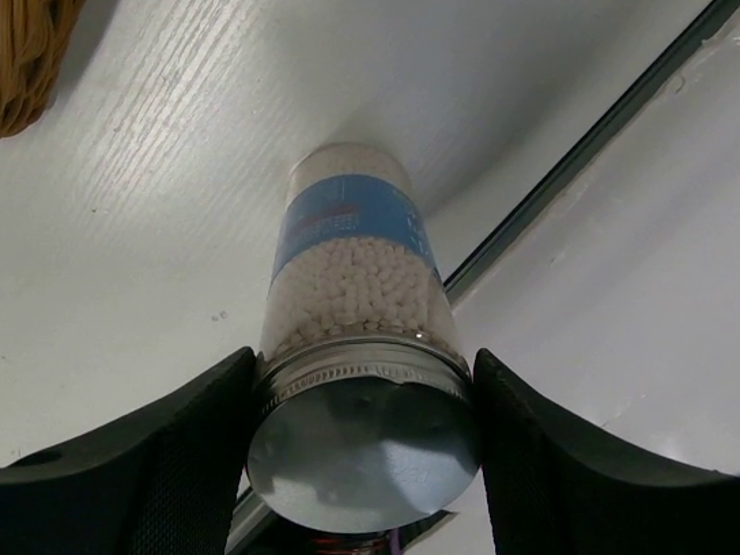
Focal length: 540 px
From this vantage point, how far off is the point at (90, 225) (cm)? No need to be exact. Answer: ~25 centimetres
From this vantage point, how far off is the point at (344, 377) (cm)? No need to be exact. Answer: ~11 centimetres
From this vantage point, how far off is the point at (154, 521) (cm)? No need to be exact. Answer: ~8 centimetres
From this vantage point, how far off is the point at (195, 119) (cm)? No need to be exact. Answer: ~23 centimetres
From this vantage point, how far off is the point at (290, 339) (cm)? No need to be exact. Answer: ~13 centimetres
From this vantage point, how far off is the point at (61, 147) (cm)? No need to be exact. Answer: ~23 centimetres
